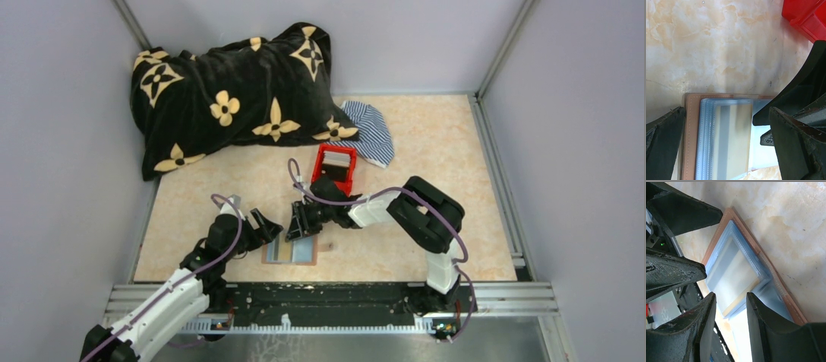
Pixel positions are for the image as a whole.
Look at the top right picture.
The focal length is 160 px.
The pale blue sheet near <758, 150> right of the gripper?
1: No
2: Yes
2: Yes
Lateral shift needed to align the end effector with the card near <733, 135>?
right 0.8 cm
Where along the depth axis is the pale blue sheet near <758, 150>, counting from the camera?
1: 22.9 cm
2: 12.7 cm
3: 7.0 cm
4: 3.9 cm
1: 22.9 cm
